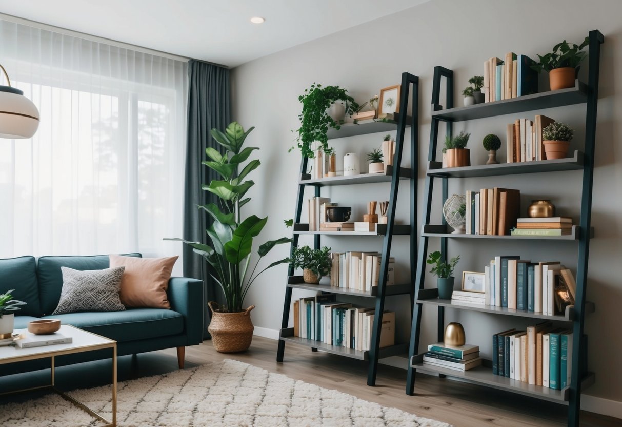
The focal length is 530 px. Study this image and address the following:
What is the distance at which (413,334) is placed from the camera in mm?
3203

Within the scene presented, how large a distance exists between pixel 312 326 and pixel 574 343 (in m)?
1.84

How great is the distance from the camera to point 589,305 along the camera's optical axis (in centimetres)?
273

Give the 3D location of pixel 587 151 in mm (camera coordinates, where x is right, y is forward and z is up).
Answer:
(1408, 2672, 317)

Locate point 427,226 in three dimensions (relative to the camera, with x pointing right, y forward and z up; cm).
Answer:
(72, 325, -8)

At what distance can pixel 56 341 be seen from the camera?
2.51 m

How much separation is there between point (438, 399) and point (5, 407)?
238 cm

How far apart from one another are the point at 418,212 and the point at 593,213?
111cm

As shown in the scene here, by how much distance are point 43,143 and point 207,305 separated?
1.98 metres

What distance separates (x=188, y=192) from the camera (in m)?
4.81

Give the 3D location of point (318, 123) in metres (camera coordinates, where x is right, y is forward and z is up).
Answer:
(0.05, 3.80, 0.65)

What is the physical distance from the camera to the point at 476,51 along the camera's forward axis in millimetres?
3344

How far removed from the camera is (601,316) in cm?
279

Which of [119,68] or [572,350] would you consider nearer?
[572,350]

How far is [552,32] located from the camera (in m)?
3.02

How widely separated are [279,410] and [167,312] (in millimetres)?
1203

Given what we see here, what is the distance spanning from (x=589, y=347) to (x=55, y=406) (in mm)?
2895

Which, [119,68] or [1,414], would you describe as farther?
[119,68]

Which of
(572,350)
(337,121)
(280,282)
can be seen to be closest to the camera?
(572,350)

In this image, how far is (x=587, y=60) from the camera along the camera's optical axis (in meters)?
2.86

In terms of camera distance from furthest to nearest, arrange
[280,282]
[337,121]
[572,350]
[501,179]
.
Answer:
[280,282]
[337,121]
[501,179]
[572,350]

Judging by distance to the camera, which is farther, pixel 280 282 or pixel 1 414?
pixel 280 282

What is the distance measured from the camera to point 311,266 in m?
3.85
